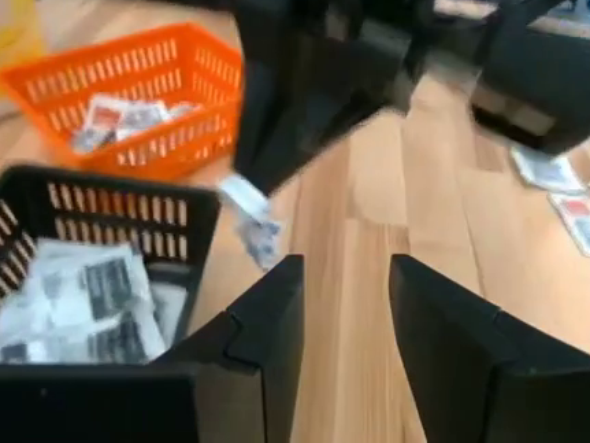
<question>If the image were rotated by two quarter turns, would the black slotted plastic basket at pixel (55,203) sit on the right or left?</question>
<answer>right</answer>
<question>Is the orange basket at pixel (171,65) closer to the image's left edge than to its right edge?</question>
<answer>yes</answer>
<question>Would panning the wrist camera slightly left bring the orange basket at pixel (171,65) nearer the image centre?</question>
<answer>yes</answer>
